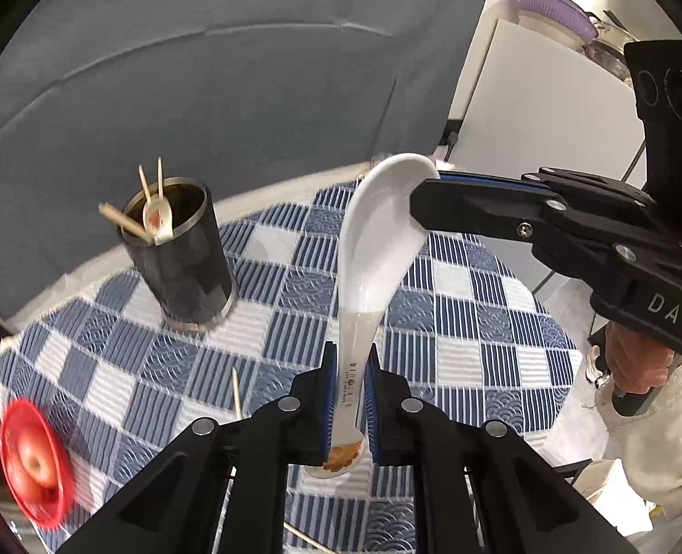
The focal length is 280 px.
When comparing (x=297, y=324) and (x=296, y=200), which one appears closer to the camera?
(x=297, y=324)

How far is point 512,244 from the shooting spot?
69.3 centimetres

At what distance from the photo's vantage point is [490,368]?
1.132ft

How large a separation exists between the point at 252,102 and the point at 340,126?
190 mm

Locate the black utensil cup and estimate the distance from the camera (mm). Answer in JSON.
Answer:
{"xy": [182, 269], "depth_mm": 237}

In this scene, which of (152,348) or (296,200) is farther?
(296,200)

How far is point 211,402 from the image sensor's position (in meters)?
0.271

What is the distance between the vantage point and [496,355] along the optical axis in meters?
0.359

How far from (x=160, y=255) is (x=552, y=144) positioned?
779 millimetres

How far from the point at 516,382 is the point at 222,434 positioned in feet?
1.367

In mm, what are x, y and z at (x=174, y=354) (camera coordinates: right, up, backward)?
(-210, -97, -295)

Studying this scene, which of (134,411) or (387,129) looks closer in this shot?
(134,411)

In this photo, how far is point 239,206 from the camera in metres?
0.470

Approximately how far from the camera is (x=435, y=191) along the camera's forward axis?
0.085 meters

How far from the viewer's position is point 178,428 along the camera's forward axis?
0.242m

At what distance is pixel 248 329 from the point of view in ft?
1.101

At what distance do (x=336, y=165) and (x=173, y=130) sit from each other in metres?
0.344

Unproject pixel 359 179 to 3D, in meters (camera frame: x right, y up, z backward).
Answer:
(0.038, 0.207, -0.565)

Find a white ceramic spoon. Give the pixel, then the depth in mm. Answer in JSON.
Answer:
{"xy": [371, 255], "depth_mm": 94}
